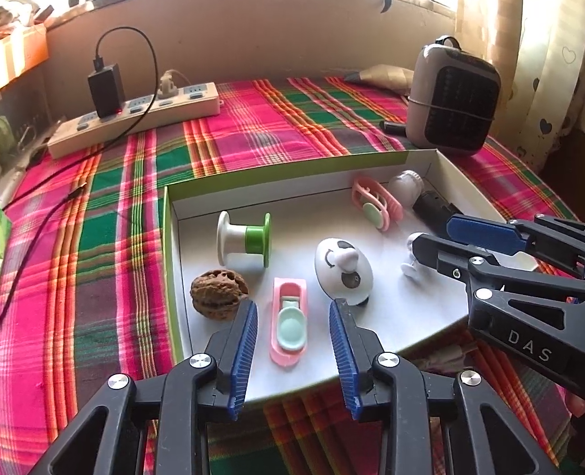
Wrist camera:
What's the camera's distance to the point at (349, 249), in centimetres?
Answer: 15.7 cm
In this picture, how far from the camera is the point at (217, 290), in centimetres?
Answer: 13.4 cm
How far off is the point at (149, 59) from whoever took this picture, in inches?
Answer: 14.9 in
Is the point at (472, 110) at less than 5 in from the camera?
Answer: Nope
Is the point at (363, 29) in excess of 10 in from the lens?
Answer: Yep
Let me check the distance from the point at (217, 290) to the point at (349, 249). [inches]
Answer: 3.0 in
